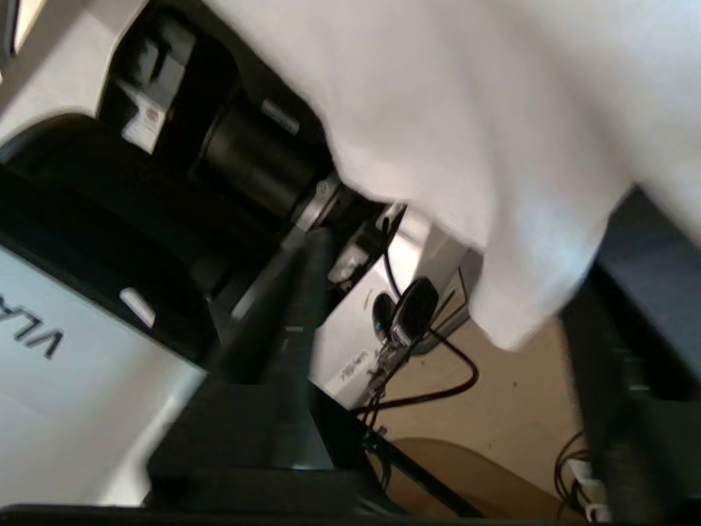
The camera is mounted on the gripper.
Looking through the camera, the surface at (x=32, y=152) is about 291 millimetres away.
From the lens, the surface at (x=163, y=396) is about 225 millimetres away.
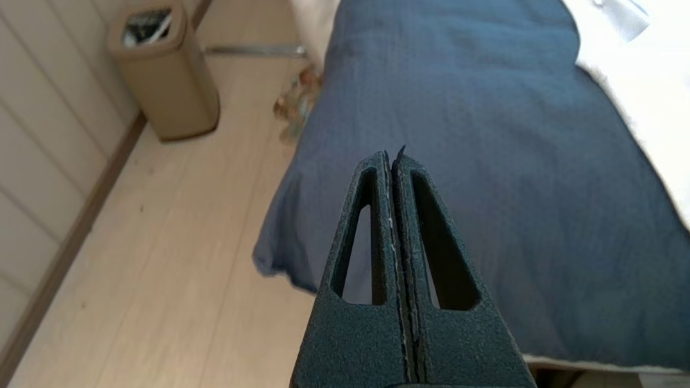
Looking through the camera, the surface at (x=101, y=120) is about 1308 millimetres away.
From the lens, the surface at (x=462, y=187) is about 355 millimetres away.
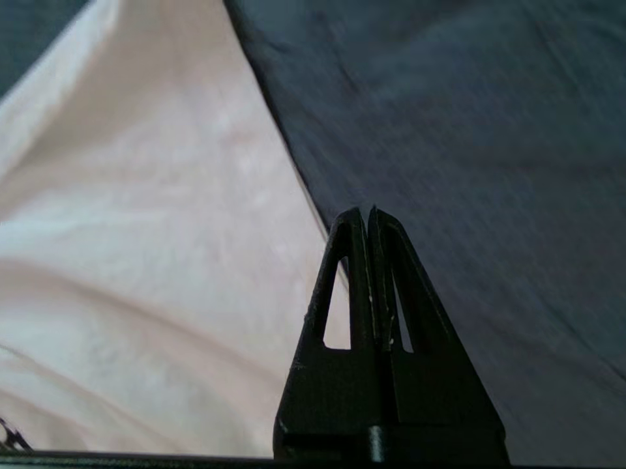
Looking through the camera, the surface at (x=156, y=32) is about 209 millimetres away.
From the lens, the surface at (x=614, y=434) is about 178 millimetres away.
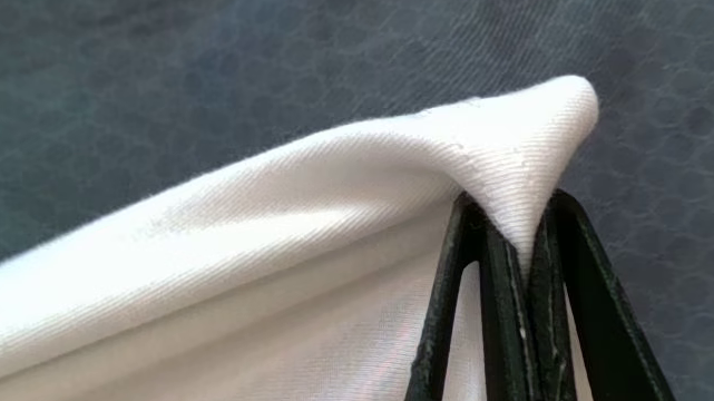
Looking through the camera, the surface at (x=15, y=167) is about 197 millimetres away.
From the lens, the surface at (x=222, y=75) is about 184 millimetres away.
